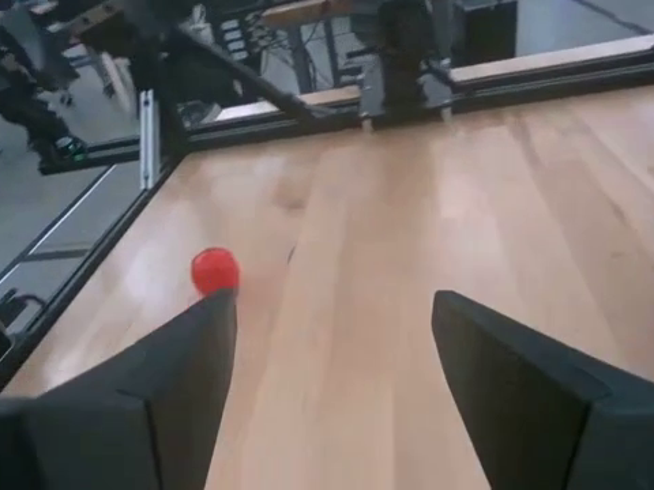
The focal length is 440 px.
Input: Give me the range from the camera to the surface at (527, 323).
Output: Somewhere near 31.9 centimeters.
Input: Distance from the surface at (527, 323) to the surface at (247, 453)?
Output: They're about 21.0 centimeters apart.
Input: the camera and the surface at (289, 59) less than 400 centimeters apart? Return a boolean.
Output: true
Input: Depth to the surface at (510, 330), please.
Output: Roughly 8.4 centimeters from the viewpoint.
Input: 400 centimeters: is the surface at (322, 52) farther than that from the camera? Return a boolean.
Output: false
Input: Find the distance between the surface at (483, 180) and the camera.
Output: It's 47.5 centimeters away.
